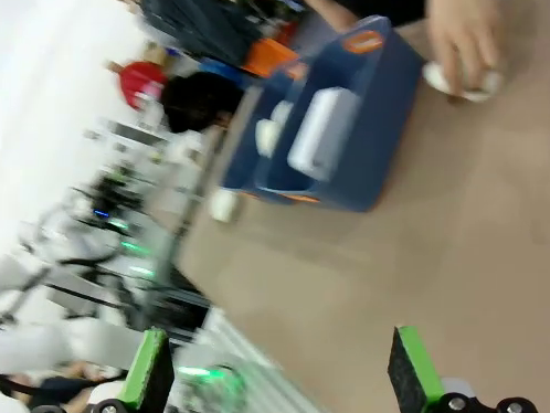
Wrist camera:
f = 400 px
The image puts point column 435, row 124 at a depth of 48.1 cm.
Between point column 443, row 410 and point column 145, row 313, the object deeper in the scene is point column 145, row 313.
The z-distance from the camera to point column 494, row 99 is 40.7 cm.
